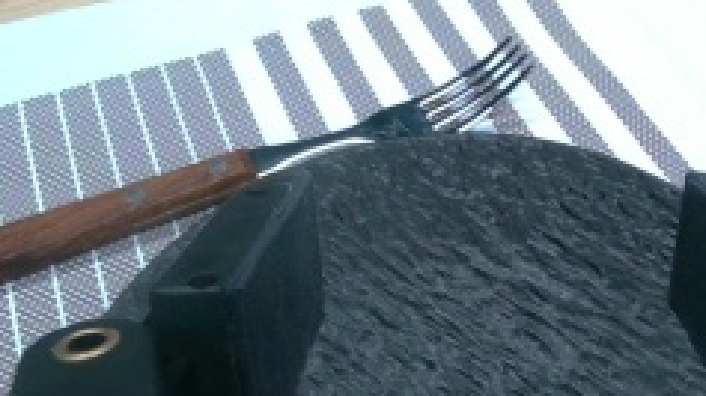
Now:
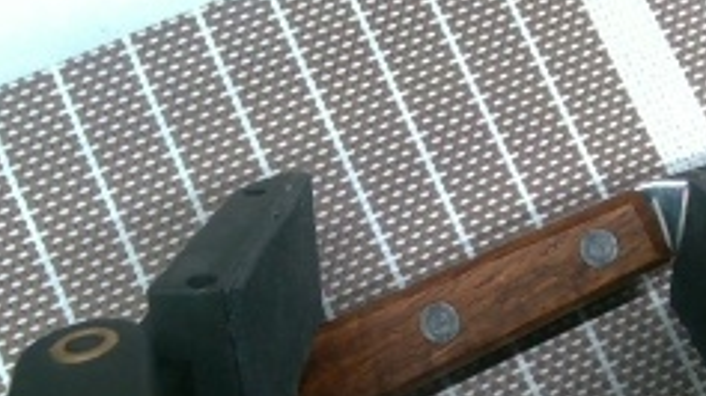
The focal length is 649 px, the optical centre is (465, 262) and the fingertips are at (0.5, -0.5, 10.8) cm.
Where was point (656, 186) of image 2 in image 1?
[260, 148]
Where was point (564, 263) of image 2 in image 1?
[199, 172]
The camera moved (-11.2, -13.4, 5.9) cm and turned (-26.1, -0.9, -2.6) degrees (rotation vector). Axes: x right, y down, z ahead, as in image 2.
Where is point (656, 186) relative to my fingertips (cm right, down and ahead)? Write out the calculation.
Same point in image 1: (260, 148)
Lens distortion: small
Corrected for the turn = (260, 148) rotated by (26.1, 0.9, 2.6) degrees = (242, -221)
Disparity in x = 242 - 656 = -414 px
Pixels from centre = 242 - 465 = -223 px
Depth = (focal length * move right - pixels from centre * move ahead) / disparity = (649 * (-11.2) - (-223) * 5.9) / (-414) = (-7268.8 - (-1315.7)) / (-414) = -5953.1 / (-414) = 14.4 cm
Right of the camera = (x - centre x) * depth / focal length = (656 - 465) * 14.4 / 649 = 4.2 cm
Down from the camera = (y - centre y) * depth / focal length = (186 - 262) * 14.4 / 649 = -1.7 cm
Offset = (right, down, depth) - fingertips = (4.2, -1.7, 14.4) - (0.5, -0.5, 10.8) = (3.7, -1.2, 3.6) cm
Between the fingers? no
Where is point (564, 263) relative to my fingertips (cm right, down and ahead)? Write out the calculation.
Same point in image 1: (199, 172)
Lens distortion: small
Corrected for the turn = (199, 172) rotated by (26.1, 0.9, 2.6) degrees = (172, -189)
Disparity in y = -189 - 263 = -452 px
Pixels from centre = -189 - 262 = -451 px
Depth = (focal length * move down - pixels from centre * move ahead) / disparity = (649 * (-13.4) - (-451) * 5.9) / (-452) = (-8696.6 - (-2660.9)) / (-452) = -6035.7 / (-452) = 13.4 cm
Right of the camera = (x - centre x) * depth / focal length = (564 - 465) * 13.4 / 649 = 2.0 cm
Down from the camera = (y - centre y) * depth / focal length = (263 - 262) * 13.4 / 649 = 0.0 cm
Offset = (right, down, depth) - fingertips = (2.0, 0.0, 13.4) - (0.5, -0.5, 10.8) = (1.5, 0.5, 2.6) cm
Between the fingers? no
